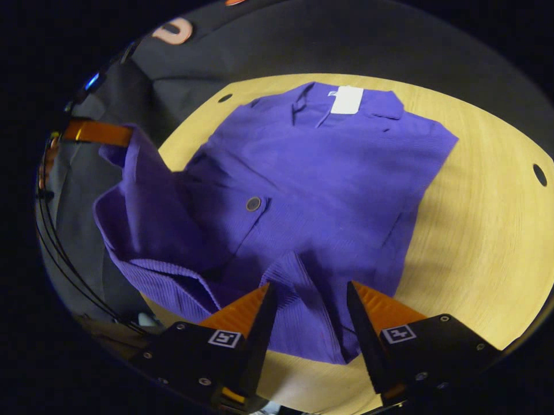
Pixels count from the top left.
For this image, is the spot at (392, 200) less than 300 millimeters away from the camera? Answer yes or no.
Yes.
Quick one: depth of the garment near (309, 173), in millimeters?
212 millimeters.
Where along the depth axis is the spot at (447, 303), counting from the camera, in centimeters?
10.3 centimeters.
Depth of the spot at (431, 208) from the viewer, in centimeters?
15.3 centimeters.
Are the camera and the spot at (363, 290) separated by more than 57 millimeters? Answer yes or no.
Yes.
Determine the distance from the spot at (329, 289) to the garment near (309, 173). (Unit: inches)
5.8 inches.
